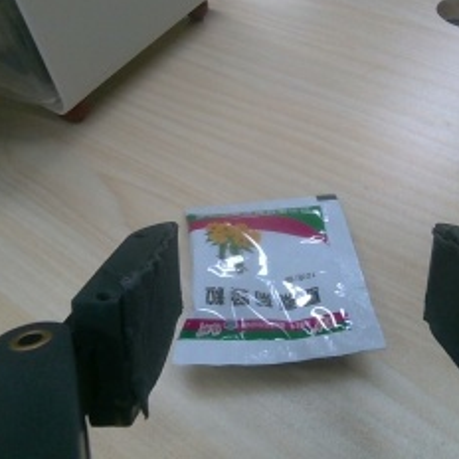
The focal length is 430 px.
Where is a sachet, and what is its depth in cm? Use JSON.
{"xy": [272, 279], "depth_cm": 16.3}
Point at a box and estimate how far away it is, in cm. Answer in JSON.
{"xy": [84, 34], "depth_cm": 20.5}
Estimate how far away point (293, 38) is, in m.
0.286
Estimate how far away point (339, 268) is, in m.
0.168
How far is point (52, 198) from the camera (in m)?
0.204
